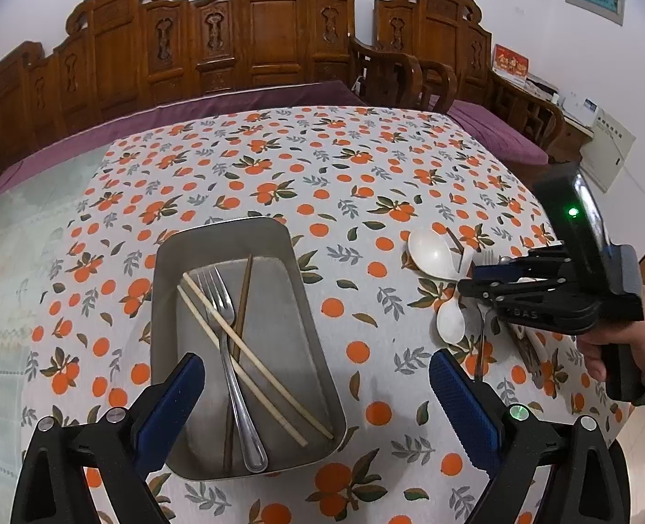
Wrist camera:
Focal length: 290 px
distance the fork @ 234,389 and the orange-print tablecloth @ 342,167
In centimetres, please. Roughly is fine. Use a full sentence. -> The direct distance between the fork @ 234,389 and the orange-print tablecloth @ 342,167 works out to 35 centimetres.
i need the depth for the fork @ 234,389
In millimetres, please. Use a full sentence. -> The distance from the camera to the fork @ 234,389 is 203 millimetres.
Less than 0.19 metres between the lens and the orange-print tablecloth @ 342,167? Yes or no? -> No
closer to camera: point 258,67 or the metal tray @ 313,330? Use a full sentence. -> Comparing point 258,67 and the metal tray @ 313,330, the smaller distance from the camera belongs to the metal tray @ 313,330.
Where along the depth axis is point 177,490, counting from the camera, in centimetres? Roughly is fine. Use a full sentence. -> Relative to the camera, point 177,490 sits at a depth of 15 centimetres.
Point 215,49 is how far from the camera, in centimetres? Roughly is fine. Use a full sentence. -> Along the camera's viewing axis, point 215,49 is 89 centimetres out.
